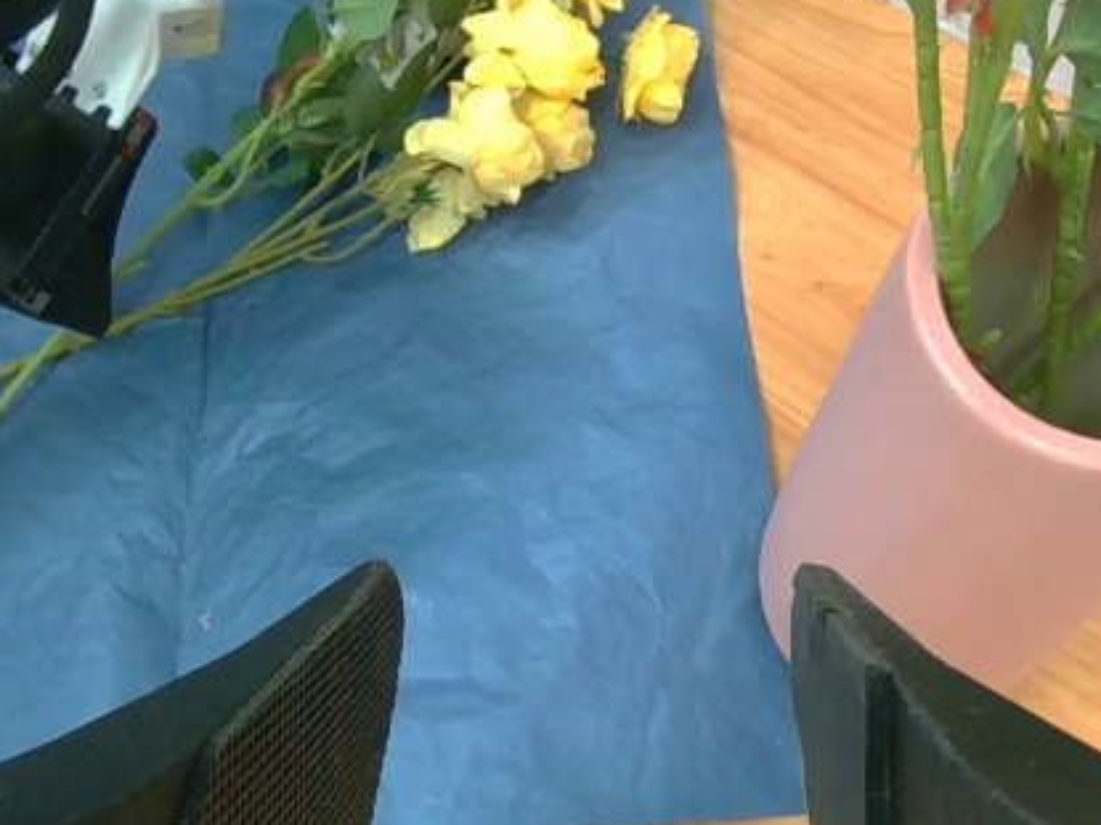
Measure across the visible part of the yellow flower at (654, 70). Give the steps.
Physical span ≈ 5.1 cm
Opposite edges: (641, 117), (670, 21)
Apparent span = √((670 − 641)² + (117 − 21)²) = 100 px
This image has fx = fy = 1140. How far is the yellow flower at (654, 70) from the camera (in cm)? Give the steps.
Distance from the camera = focal length × physical span / apparent span = 1140 × 5.1 / 100 = 58.1 cm
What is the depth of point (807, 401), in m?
0.54
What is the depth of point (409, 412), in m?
0.53
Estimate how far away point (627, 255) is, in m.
0.57
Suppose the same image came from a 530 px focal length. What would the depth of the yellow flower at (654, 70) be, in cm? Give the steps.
Distance from the camera = focal length × physical span / apparent span = 530 × 5.1 / 100 = 27.0 cm
